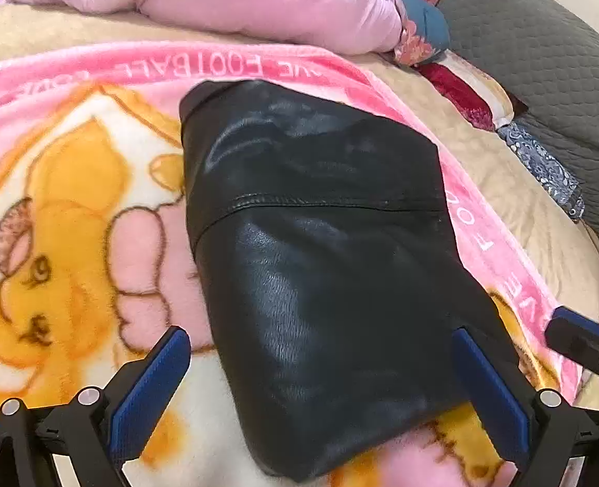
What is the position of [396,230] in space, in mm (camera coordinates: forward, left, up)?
(221, -69, 9)

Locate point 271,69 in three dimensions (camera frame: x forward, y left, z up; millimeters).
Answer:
(481, 50, 291)

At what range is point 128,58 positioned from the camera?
38.6 cm

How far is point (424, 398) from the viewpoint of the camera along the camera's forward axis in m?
0.156

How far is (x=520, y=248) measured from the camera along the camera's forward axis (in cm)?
43.8

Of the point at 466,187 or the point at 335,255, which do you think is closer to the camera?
the point at 335,255

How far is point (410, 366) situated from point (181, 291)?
6.84 inches

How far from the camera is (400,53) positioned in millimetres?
832

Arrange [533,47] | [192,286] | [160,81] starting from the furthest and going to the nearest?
1. [533,47]
2. [160,81]
3. [192,286]

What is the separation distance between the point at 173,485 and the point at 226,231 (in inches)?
6.60

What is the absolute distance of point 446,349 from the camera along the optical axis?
174mm

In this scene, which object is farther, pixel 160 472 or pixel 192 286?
pixel 192 286

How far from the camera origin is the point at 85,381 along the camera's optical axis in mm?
169

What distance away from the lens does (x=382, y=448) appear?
0.198 meters

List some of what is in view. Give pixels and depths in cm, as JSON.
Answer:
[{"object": "pink cartoon blanket", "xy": [59, 203], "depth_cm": 23.6}, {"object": "black leather garment", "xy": [319, 265], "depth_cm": 18.1}]

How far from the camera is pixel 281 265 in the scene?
0.571 ft

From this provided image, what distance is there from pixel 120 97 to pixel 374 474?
1.585 feet

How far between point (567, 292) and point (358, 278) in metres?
0.535
